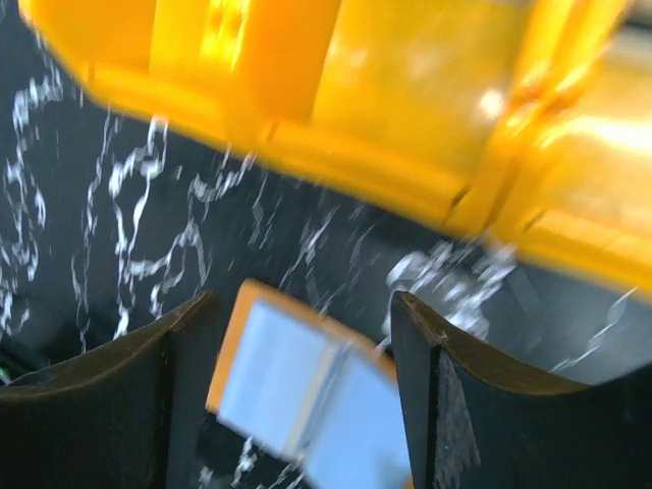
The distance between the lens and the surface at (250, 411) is 29 cm.
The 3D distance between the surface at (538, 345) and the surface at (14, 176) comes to 40 cm.
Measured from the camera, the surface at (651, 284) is 17 cm away.
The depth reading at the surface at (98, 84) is 25 cm.
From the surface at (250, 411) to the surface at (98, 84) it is 22 cm.
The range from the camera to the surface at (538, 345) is 23 cm.
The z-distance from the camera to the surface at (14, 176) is 36 cm.
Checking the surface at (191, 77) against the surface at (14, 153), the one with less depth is the surface at (191, 77).
